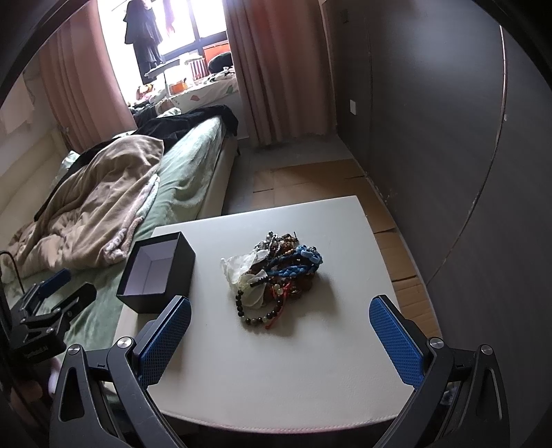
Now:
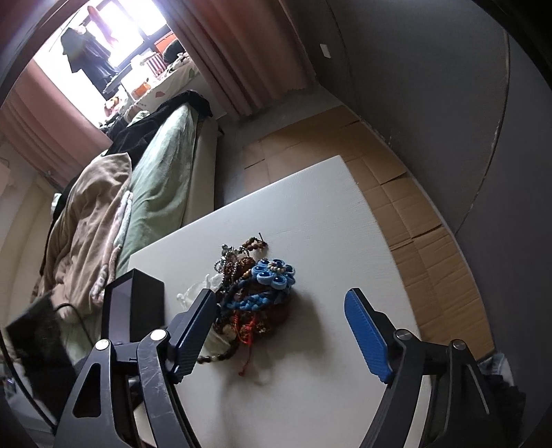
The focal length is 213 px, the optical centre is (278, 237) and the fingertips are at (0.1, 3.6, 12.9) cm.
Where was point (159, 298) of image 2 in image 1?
[190, 265]
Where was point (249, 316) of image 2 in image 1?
[286, 280]
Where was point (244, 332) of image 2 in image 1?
[280, 291]
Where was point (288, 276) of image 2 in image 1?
[320, 257]
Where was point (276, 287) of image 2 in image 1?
[313, 260]
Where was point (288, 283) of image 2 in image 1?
[319, 261]
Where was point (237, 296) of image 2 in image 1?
[277, 267]
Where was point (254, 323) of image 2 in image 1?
[289, 286]
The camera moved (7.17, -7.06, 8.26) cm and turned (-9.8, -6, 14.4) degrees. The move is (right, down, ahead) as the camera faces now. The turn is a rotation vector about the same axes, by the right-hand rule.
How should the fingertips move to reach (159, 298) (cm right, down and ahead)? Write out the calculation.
Same point in image 1: (190, 265)
Lens distortion: too large to triangulate
Estimated depth ~ 26.2 cm
Right of the camera ~ -17.2 cm
Down from the camera ~ 8.8 cm
Offset = (right, down, depth) - fingertips = (-17.2, 8.8, 26.2) - (0.1, 3.6, 12.9) = (-17.3, 5.2, 13.3) cm
Between the fingers? no
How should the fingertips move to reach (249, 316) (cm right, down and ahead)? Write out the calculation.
Same point in image 1: (286, 280)
Lens distortion: small
Corrected for the turn = (286, 280) rotated by (9.8, 6, -14.4) degrees = (314, 238)
Disparity in y = 238 - 316 = -78 px
Pixels from centre = 238 - 237 = 1 px
Depth = (focal length * move down - pixels from centre * move ahead) / disparity = (213 * (-7.06) - 1 * 8.26) / (-78) = (-1503.78 - 8.26) / (-78) = -1512.04 / (-78) = 19.4 cm
Right of the camera ~ -2.9 cm
Down from the camera ~ 7.6 cm
Offset = (right, down, depth) - fingertips = (-2.9, 7.6, 19.4) - (0.1, 3.6, 12.9) = (-3.0, 4.0, 6.5) cm
Between the fingers? no
